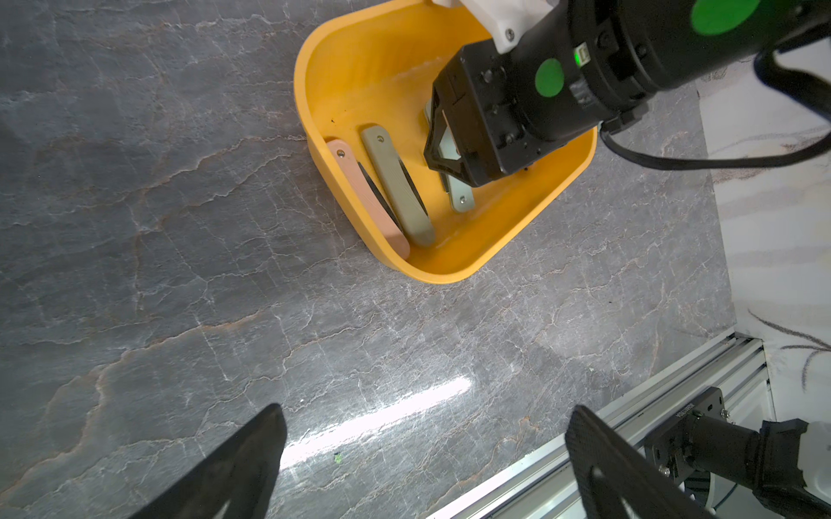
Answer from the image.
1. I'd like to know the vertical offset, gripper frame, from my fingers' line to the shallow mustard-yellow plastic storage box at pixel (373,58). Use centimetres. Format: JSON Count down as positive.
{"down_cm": -11.3}
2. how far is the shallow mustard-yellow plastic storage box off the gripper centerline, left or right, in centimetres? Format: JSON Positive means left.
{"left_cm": 3.4}
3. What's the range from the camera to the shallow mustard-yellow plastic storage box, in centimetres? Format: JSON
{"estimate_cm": 21.1}
